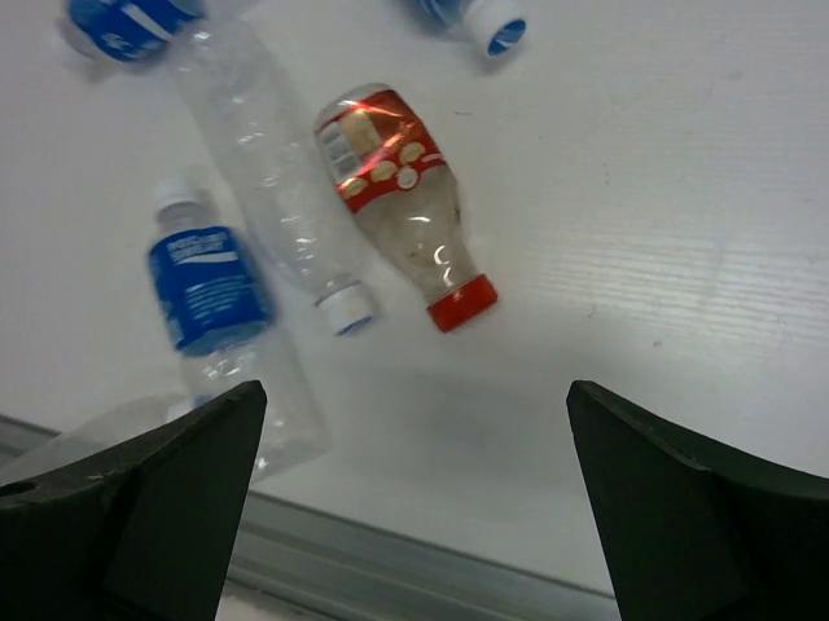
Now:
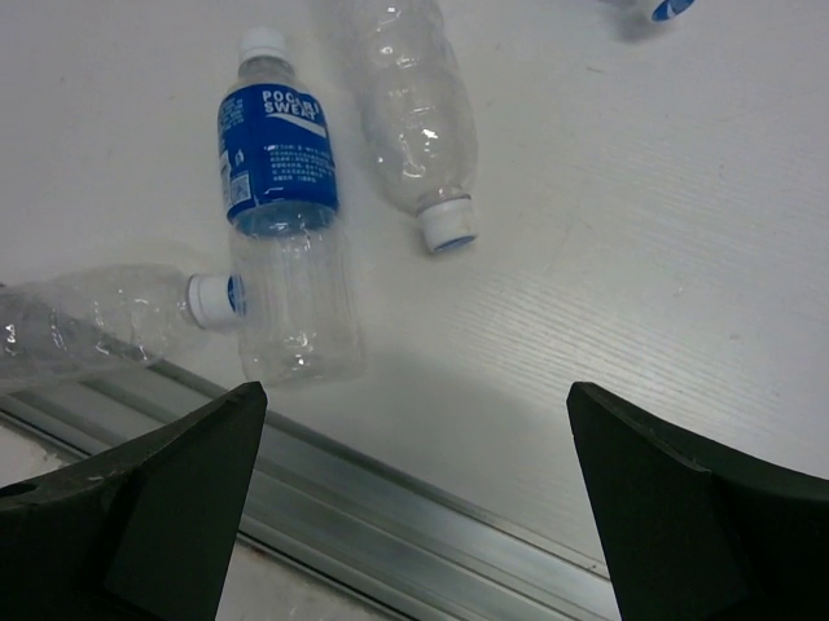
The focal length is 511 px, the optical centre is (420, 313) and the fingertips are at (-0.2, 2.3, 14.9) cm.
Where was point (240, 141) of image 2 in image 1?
[165, 291]
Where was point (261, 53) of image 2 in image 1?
[166, 204]
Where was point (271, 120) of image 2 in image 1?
[181, 267]
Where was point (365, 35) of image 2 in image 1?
[241, 159]
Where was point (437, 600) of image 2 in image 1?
out of view
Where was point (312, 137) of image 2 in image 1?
[222, 267]
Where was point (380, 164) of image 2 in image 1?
[284, 269]
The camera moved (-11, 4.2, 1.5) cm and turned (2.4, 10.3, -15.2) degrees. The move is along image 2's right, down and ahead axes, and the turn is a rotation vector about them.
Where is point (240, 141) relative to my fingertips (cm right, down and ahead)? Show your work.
Match in image 1: (165, 291)
Lens distortion: small
Without the rotation = (165, 291) rotated by (-2.4, -10.3, 15.2) degrees = (54, 225)
Parallax in x = 54 − 240 = -186 px
Pixels from centre = 54 − 420 = -366 px
Depth = (focal length × move right − pixels from centre × move ahead) ÷ parallax = (511 × (-11) − (-366) × 1.5) ÷ (-186) = (-5621 − (-549)) ÷ (-186) = -5072 ÷ (-186) = 27.3 cm
Right of the camera = (x − centre x) × depth ÷ focal length = (240 − 420) × 27.3 ÷ 511 = -9.6 cm
Down from the camera = (y − centre y) × depth ÷ focal length = (141 − 313) × 27.3 ÷ 511 = -9.2 cm
Offset = (right, down, depth) − fingertips = (-9.6, -9.2, 27.3) − (-0.2, 2.3, 14.9) = (-9.4, -11.5, 12.4) cm
Between the fingers? no
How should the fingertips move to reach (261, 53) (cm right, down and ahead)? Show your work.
Match in image 1: (166, 204)
Lens distortion: small
Without the rotation = (166, 204) rotated by (-2.4, -10.3, 15.2) degrees = (84, 134)
Parallax in x = 84 − 261 = -177 px
Pixels from centre = 84 − 420 = -336 px
Depth = (focal length × move right − pixels from centre × move ahead) ÷ parallax = (511 × (-11) − (-336) × 1.5) ÷ (-177) = (-5621 − (-504)) ÷ (-177) = -5117 ÷ (-177) = 28.9 cm
Right of the camera ≈ -9.1 cm
Down from the camera ≈ -14.9 cm
Offset = (right, down, depth) − fingertips = (-9.1, -14.9, 28.9) − (-0.2, 2.3, 14.9) = (-8.9, -17.2, 14.0) cm
Between the fingers? no
